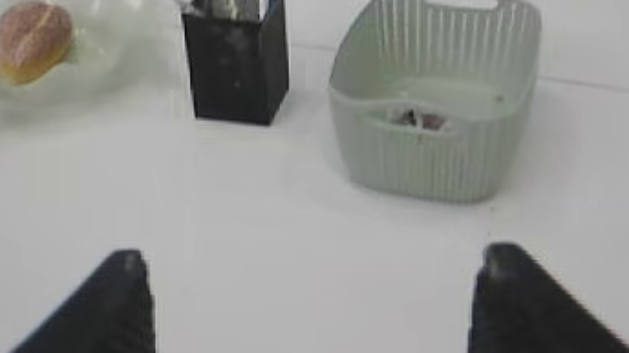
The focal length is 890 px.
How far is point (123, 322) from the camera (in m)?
0.10
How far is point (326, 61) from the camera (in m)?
0.89
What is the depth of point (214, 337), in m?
0.59
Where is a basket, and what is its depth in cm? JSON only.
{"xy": [430, 77], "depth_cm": 84.6}
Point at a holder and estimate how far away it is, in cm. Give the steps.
Location: (238, 55)
Edges: (189, 59), (288, 52)
Size in the image = sqrt((288 - 189)**2 + (59 - 52)**2) = 99 px
Actual size ~ 9.1 cm
Distance from the camera = focal length * actual size / size in the image = 890 * 9.1 / 99 = 81.8 cm
